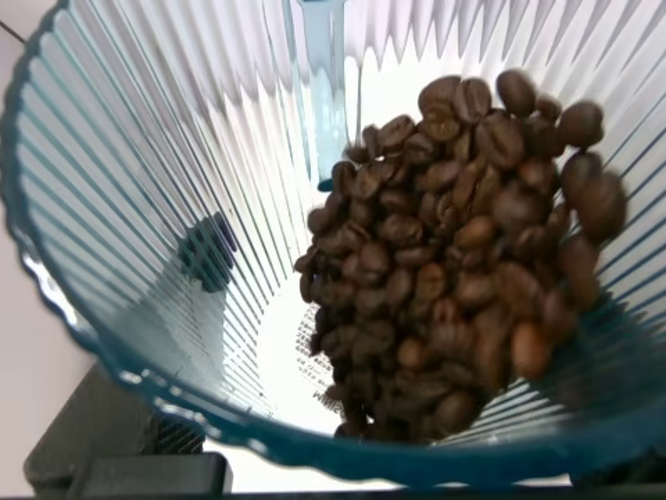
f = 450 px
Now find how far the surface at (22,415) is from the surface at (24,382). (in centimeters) approx. 2.5 cm
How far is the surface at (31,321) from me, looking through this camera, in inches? approx. 14.1 in
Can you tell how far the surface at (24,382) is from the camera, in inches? approx. 13.4 in
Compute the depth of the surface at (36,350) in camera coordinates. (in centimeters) approx. 35.5 cm
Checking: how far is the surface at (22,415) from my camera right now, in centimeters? approx. 33.5 cm
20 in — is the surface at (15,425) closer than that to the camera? yes
